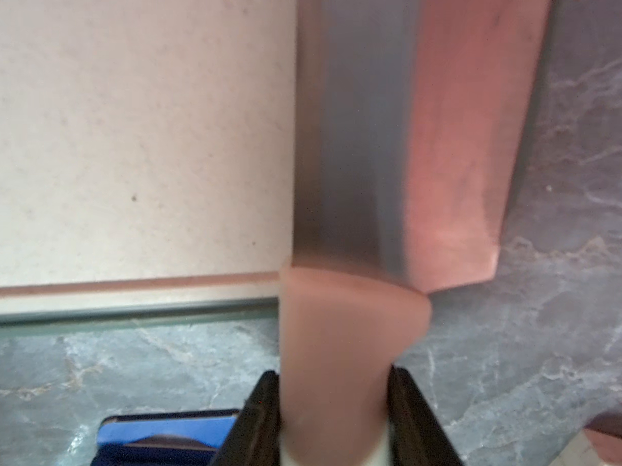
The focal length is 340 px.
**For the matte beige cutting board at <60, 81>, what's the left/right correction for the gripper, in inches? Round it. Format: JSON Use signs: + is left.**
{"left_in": 2}

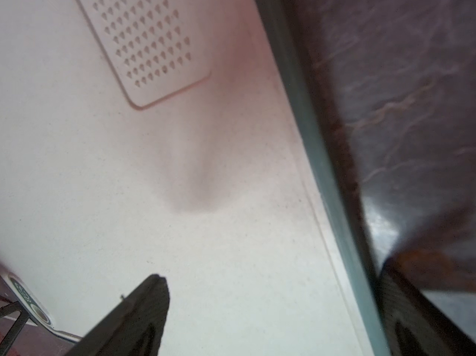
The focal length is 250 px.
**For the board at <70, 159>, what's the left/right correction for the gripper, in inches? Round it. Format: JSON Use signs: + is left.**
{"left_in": 4}

